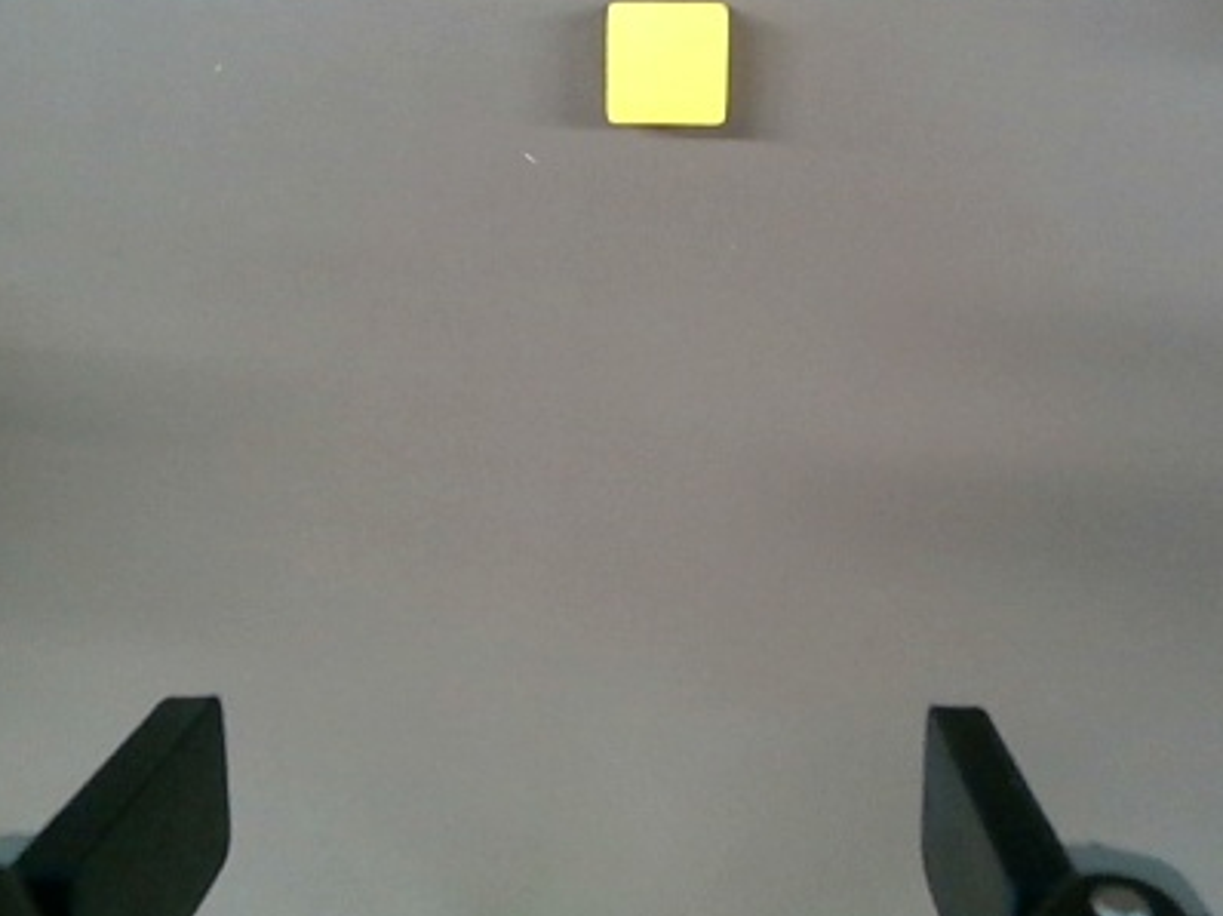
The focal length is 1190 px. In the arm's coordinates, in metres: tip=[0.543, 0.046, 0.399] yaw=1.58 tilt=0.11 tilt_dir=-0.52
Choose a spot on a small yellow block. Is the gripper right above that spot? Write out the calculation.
Small yellow block: at (668, 50)
Where the gripper would land: (681, 250)
Offset right in the picture: about -0.003 m
Offset up in the picture: about 0.091 m
Picture right, in the arm's axes = (cos(yaw), sin(yaw)) = (cos(1.58), sin(1.58)) = (-0.009, 1.000)
Picture up, in the arm's axes = (-sin(yaw), cos(yaw)) = (-1.000, -0.009)
Move = offset right * picture right + offset up * picture up = -0.003 * (-0.009, 1.000) + 0.091 * (-1.000, -0.009) = (-0.091, -0.004) m
New position = tip + move = (0.543, 0.046) + (-0.091, -0.004) = (0.452, 0.042) m
Length of the move = sqrt((-0.091)^2 + (-0.004)^2) = 0.091 m
Lined up (within 0.02 m)? 0.091 >= 0.02, so no
